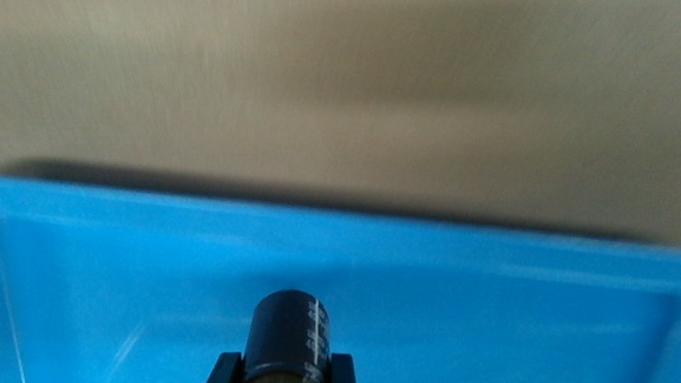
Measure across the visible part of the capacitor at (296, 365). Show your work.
Physical size ≈ 2.6 cm
Edges: (244, 365), (328, 365)
Apparent size = 328 - 244 = 84 px
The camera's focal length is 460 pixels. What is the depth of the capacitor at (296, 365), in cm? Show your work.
Depth = focal length · physical size / apparent size = 460 · 2.6 / 84 = 14.2 cm
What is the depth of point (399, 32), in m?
0.155
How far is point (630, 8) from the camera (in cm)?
14.8
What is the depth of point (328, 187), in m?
0.176
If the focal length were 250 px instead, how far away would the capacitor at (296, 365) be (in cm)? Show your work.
Depth = focal length · physical size / apparent size = 250 · 2.6 / 84 = 7.7 cm
